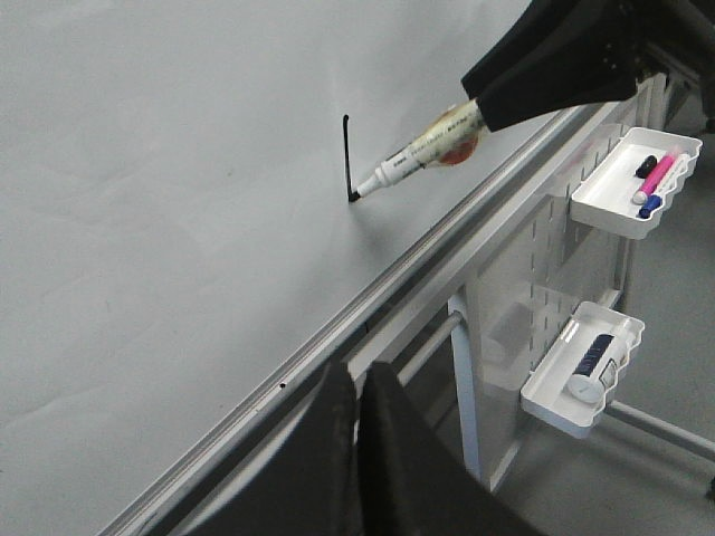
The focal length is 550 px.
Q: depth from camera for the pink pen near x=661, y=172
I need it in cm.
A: around 63.4cm
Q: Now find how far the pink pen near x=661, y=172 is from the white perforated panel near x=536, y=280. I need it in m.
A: around 0.199m
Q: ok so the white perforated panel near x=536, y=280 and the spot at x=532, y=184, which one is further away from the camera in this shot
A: the white perforated panel near x=536, y=280
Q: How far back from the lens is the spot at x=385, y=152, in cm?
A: around 30.1cm
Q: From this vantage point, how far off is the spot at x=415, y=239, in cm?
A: around 35.5cm
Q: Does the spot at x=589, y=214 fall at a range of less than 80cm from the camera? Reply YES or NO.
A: YES
